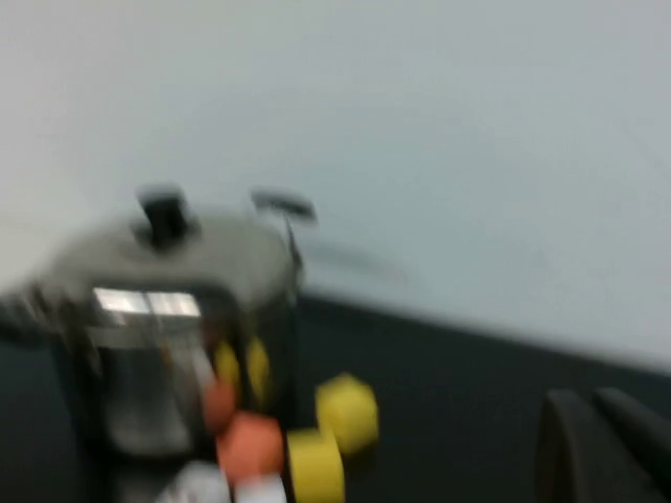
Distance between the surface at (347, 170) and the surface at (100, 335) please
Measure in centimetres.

About 30.3 centimetres.

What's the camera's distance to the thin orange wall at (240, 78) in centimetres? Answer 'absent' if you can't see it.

absent

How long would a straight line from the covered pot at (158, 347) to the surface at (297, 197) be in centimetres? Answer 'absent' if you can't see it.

About 29.1 centimetres.

